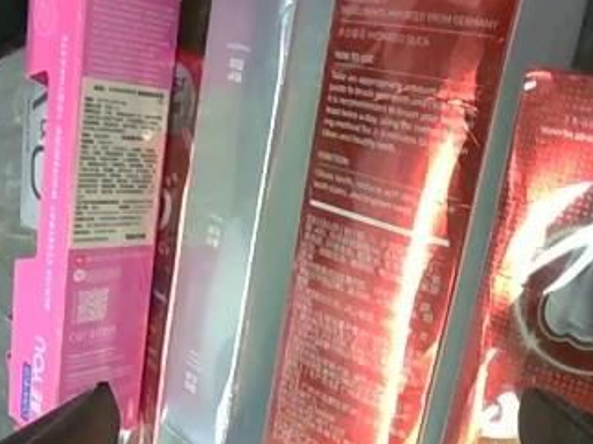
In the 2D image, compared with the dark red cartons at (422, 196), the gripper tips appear lower.
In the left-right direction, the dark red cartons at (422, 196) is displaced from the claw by 3 centimeters right.
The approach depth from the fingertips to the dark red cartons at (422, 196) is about 6 centimeters.
